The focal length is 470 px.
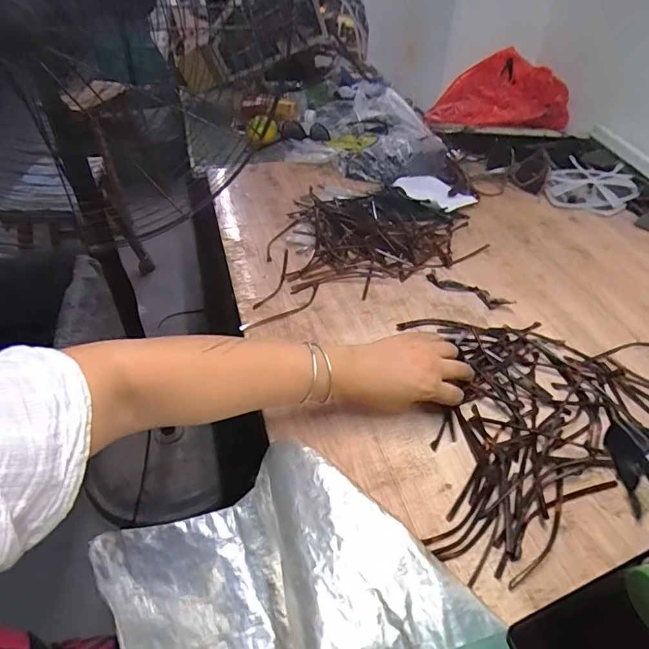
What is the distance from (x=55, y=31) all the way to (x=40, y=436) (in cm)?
51.7

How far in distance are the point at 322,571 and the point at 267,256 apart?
46.3 cm

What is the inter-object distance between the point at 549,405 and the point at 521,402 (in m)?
0.030

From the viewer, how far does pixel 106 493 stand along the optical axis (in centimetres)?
113.3

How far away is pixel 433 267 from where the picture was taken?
710 millimetres

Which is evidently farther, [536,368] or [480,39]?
[480,39]

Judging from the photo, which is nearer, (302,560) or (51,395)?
(51,395)

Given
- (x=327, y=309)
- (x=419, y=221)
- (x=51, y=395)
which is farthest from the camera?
(x=419, y=221)

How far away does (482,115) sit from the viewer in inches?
37.67

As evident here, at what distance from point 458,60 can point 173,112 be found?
139.1 cm

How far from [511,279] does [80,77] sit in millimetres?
674

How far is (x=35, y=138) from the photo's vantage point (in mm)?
1436

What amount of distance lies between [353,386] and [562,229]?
1.853ft

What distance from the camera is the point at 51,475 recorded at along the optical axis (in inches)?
9.80

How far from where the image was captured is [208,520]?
1.756ft

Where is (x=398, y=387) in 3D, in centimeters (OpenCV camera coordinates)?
(7.2, 6.1, 45.7)

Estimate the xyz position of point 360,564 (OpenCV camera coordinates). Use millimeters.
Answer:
(29, 192, 377)

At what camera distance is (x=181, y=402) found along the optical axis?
0.365 m

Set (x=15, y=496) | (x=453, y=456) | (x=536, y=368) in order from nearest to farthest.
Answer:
(x=15, y=496)
(x=453, y=456)
(x=536, y=368)

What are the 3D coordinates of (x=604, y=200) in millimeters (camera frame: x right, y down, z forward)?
(510, -225, 858)

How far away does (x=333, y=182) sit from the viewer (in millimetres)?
887

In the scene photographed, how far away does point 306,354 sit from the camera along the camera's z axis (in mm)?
429
